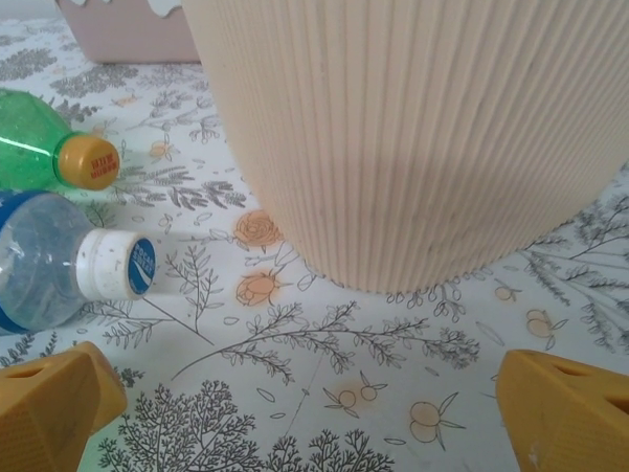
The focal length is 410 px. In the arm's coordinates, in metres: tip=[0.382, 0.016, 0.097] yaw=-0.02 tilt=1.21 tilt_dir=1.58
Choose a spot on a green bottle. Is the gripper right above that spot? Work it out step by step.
Green bottle: at (15, 140)
Where the gripper would land: (314, 462)
Error right in the picture ≈ -0.155 m
Error up in the picture ≈ 0.144 m
Picture right, in the arm's axes = (cos(yaw), sin(yaw)) = (cos(-0.02), sin(-0.02)) = (1.000, -0.020)
Picture up, in the arm's axes = (-sin(yaw), cos(yaw)) = (0.020, 1.000)
Move = error right × picture right + error up × picture up = -0.155 × (1.000, -0.020) + 0.144 × (0.020, 1.000) = (-0.152, 0.147) m
New position = tip + move = (0.382, 0.016) + (-0.152, 0.147) = (0.230, 0.163) m
Length of the move = √((-0.152)² + 0.147²) = 0.211 m
Lined up (within 0.02 m)? 0.211 ≥ 0.02, so no
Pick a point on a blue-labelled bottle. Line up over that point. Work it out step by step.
Blue-labelled bottle: at (25, 260)
Where the gripper would land: (314, 462)
Error right in the picture ≈ -0.109 m
Error up in the picture ≈ 0.060 m
Picture right, in the arm's axes = (cos(yaw), sin(yaw)) = (cos(-0.02), sin(-0.02)) = (1.000, -0.020)
Picture up, in the arm's axes = (-sin(yaw), cos(yaw)) = (0.020, 1.000)
Move = error right × picture right + error up × picture up = -0.109 × (1.000, -0.020) + 0.060 × (0.020, 1.000) = (-0.108, 0.062) m
New position = tip + move = (0.382, 0.016) + (-0.108, 0.062) = (0.274, 0.078) m
Length of the move = √((-0.108)² + 0.062²) = 0.125 m
Lined up already (within 0.02 m)? 0.125 ≥ 0.02, so no
